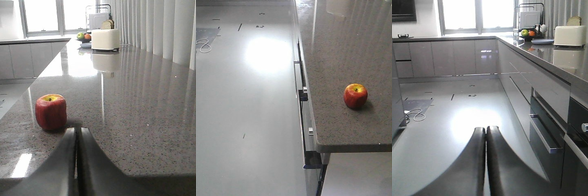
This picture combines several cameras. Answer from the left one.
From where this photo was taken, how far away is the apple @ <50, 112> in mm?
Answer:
404 mm.
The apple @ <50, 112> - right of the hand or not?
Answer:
No.
